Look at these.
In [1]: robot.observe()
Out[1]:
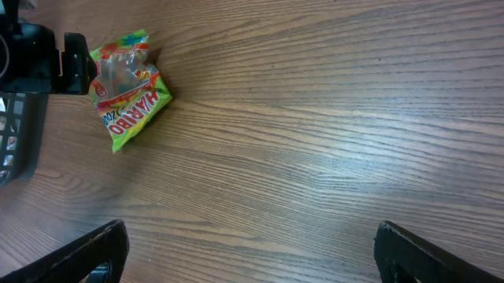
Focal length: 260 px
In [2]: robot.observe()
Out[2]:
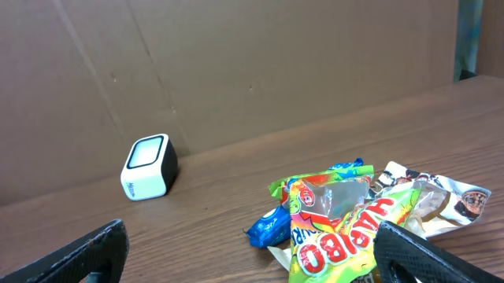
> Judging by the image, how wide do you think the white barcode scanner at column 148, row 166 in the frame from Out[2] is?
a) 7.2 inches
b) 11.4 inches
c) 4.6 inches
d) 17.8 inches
c
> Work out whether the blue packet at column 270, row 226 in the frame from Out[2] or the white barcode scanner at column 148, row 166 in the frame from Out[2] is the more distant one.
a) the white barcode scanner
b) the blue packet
a
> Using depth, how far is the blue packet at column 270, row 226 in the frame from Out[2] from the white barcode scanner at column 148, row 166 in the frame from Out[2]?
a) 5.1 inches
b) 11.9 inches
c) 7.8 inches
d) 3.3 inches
b
